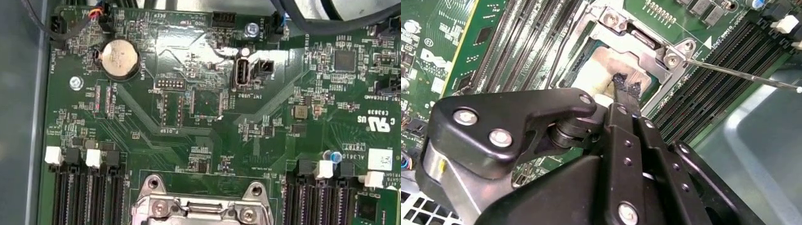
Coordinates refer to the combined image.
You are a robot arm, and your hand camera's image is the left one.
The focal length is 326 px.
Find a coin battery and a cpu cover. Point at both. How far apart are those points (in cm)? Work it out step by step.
Coin battery: at (118, 58), depth: about 17.2 cm
Cpu cover: at (189, 209), depth: about 17.0 cm
Offset in the image plane: about 8.8 cm
Depth offset = 17.2 - 17.0 = 0.2 cm
Straight-line distance = sqrt(offset in the image plane^2 + depth offset^2) = sqrt(8.8^2 + 0.2^2) = 8.8 cm
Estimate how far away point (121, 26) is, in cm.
17.9
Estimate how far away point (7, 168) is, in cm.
15.0
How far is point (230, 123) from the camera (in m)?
0.177
